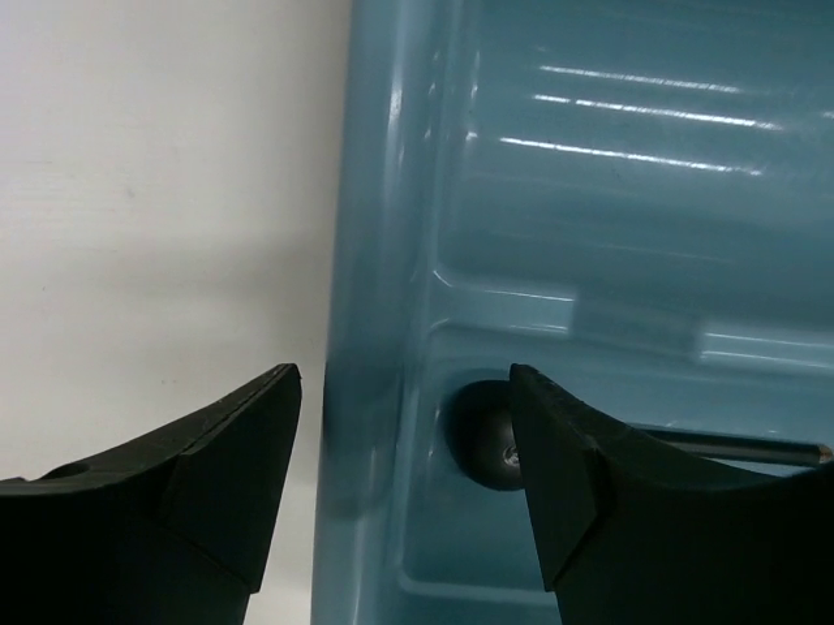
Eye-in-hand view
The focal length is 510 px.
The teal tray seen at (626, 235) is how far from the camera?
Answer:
roughly 0.201 m
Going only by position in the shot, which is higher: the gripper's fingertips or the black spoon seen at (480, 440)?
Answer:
the gripper's fingertips
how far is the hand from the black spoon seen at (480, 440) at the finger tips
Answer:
roughly 0.073 m
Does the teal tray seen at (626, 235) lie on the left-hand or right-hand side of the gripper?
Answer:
right
